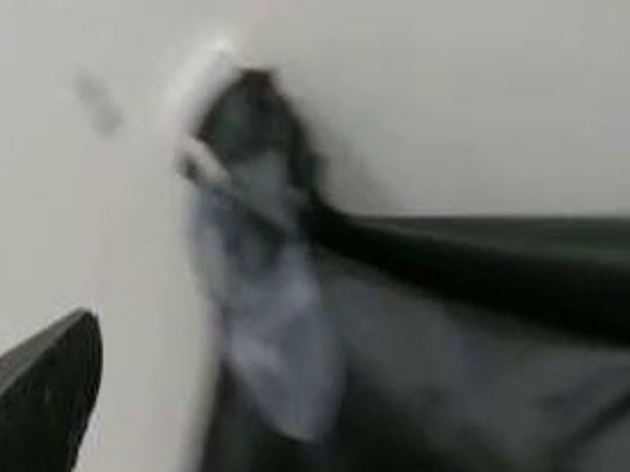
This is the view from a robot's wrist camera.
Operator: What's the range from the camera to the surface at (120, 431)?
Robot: 44cm
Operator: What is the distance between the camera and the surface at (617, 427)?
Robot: 31cm
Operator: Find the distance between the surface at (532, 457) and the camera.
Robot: 32cm
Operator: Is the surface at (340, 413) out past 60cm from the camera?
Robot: no
